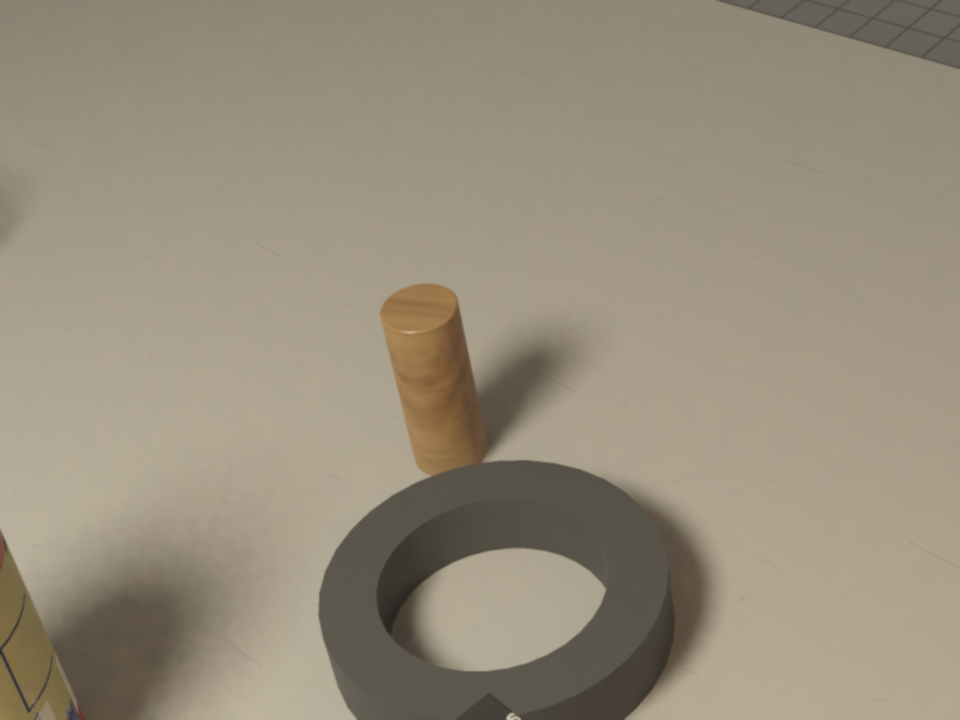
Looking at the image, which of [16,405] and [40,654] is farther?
[16,405]

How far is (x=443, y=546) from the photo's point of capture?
25.49 inches

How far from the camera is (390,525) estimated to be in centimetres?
63.8

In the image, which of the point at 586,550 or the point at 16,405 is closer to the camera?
the point at 586,550

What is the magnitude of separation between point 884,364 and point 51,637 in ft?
1.038

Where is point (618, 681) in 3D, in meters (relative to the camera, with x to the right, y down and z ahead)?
(0.042, 0.099, 0.578)

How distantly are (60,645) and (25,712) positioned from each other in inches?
3.71

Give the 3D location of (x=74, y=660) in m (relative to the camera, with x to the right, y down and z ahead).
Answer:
(-0.139, 0.103, 0.646)

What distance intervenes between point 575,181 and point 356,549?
0.822 ft

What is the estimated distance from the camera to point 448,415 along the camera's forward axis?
0.669 meters

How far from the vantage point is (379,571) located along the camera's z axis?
2.041 ft

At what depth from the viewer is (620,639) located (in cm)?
58.3

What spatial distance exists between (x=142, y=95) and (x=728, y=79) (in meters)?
0.291

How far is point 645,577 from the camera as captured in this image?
1.974 ft

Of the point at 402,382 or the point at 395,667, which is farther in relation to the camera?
the point at 402,382

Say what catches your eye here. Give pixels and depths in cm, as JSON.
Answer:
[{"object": "cylinder", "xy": [434, 377], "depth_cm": 65.7}]

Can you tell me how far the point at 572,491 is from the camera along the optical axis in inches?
25.09

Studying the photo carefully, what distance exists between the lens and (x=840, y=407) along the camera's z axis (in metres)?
0.684
